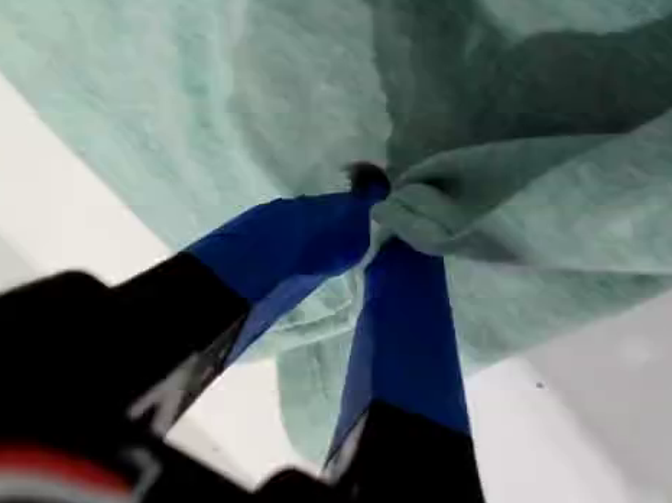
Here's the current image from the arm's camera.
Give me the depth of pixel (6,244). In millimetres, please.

261 millimetres

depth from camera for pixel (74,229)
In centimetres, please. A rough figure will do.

24 centimetres

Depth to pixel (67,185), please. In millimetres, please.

229 millimetres

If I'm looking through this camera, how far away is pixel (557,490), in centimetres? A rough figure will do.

20 centimetres

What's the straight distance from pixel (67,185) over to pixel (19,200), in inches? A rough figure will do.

1 inch

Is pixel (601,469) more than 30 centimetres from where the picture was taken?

Nope

